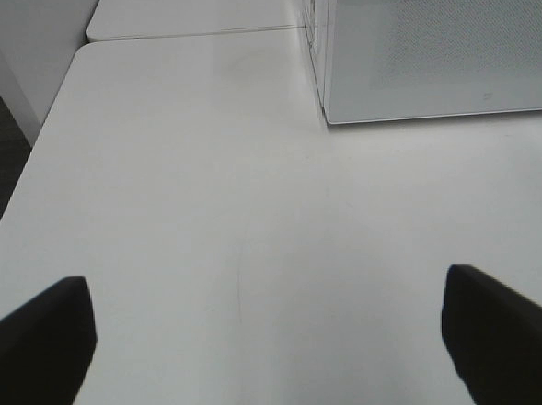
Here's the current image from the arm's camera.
(1) In three-dimensional space, how far apart are the point at (86, 231) and the point at (37, 336)?
Solution: 38.5 centimeters.
(2) Who is nearer to the camera, the point at (431, 355) or the point at (86, 231)?
Solution: The point at (431, 355).
(3) What distance separates the point at (143, 86) from the camera?
Solution: 60.3 centimeters.
(4) Let me know the depth of the point at (37, 336).
Solution: 9.4 centimeters.
(5) What is the distance between the camera and the point at (155, 333)?
Solution: 38.3 centimeters.
